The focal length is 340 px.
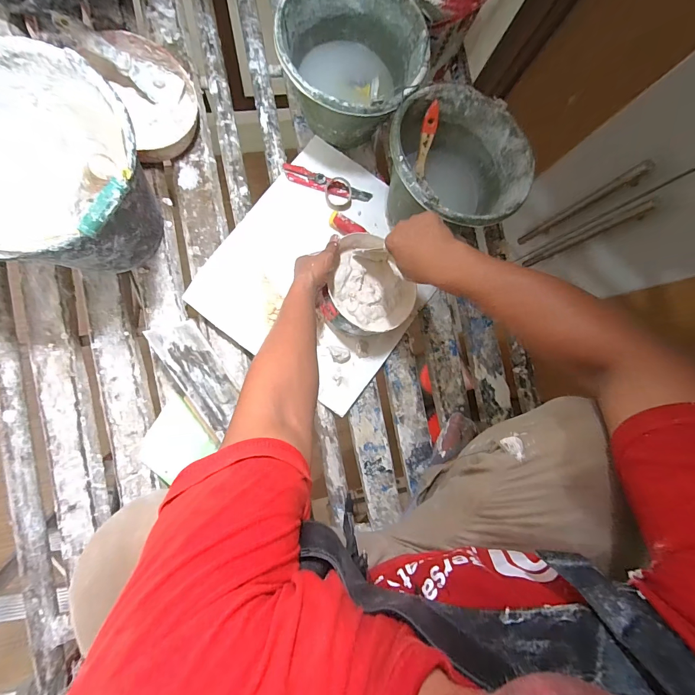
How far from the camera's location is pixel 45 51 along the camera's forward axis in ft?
1.404

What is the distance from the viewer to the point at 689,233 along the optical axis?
0.975 meters

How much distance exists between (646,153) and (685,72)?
0.201 meters

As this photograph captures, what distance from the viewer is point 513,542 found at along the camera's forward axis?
33.2cm

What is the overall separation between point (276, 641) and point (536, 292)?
36.3 centimetres

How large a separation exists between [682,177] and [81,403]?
1575 mm

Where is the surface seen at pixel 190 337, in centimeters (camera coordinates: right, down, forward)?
(-28.9, -1.9, 62.0)

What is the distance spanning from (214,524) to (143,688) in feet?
0.281

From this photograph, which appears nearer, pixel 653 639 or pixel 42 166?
pixel 653 639

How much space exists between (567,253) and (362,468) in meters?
1.300

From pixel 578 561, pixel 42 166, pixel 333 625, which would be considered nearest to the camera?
pixel 333 625

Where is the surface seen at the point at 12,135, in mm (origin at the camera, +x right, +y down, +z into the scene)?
(-489, -310, 494)

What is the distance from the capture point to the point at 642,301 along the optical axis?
1092 mm

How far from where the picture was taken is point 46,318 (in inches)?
23.86

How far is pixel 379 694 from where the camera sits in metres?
0.165

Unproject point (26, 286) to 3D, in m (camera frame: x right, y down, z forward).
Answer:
(-0.573, -0.109, 0.603)

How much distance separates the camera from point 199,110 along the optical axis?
2.191ft

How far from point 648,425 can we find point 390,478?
483 millimetres

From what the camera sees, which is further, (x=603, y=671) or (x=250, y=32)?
(x=250, y=32)

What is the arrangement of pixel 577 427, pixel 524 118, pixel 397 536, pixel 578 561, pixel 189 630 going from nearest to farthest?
pixel 189 630 < pixel 578 561 < pixel 577 427 < pixel 397 536 < pixel 524 118

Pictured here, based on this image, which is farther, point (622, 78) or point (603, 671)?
point (622, 78)

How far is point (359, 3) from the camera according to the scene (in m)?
0.579

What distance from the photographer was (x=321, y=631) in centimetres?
18.5
